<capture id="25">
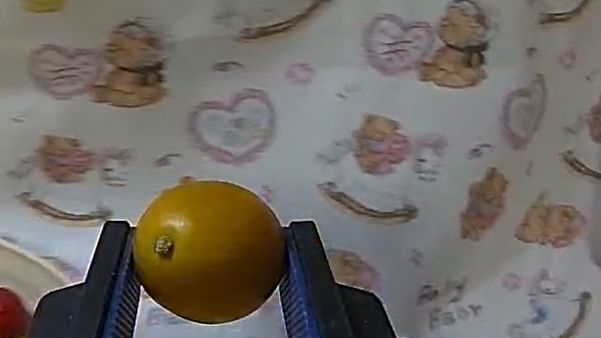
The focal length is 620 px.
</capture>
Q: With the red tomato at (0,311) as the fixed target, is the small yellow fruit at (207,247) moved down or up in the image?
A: down
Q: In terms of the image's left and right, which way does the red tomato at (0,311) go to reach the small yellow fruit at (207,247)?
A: right
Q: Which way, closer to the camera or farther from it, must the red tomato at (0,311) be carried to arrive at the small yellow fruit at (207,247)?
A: closer
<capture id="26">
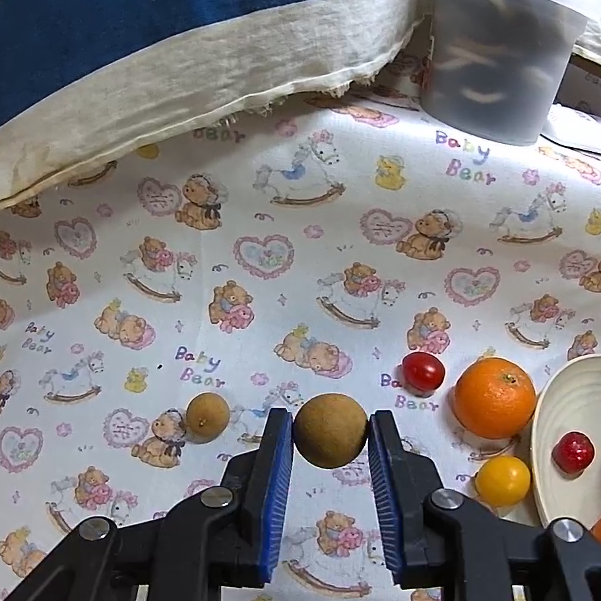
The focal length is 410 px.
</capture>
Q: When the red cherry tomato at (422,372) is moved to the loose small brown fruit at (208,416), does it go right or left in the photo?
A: left
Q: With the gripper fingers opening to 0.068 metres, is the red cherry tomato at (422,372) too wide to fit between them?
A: nope
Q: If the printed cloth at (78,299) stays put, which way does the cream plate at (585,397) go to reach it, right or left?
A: left
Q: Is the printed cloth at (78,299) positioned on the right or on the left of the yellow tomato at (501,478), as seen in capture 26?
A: left
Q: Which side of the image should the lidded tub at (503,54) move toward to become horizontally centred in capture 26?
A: left
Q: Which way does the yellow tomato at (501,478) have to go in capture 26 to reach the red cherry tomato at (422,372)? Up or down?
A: up
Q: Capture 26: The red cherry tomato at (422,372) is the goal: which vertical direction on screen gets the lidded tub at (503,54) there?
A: down
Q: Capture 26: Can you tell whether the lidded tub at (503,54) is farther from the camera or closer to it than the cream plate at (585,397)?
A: closer
